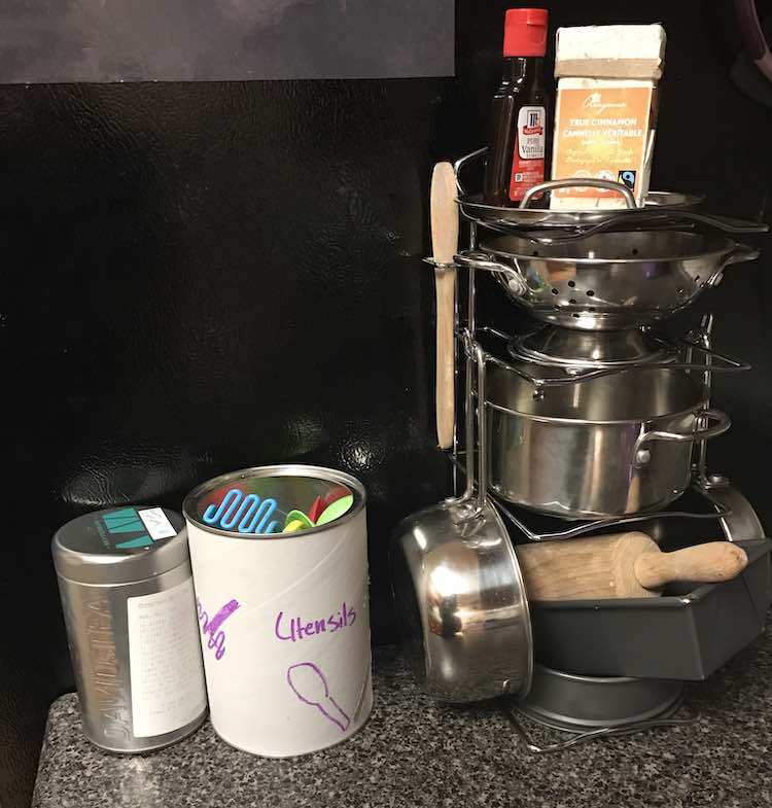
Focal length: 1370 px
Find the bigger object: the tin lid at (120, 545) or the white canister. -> The white canister
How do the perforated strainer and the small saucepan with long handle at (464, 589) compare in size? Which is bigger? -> The small saucepan with long handle
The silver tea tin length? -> Roughly 5.0 inches
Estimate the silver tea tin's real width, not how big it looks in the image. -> Roughly 2.6 inches
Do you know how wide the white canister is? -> Roughly 3.4 inches
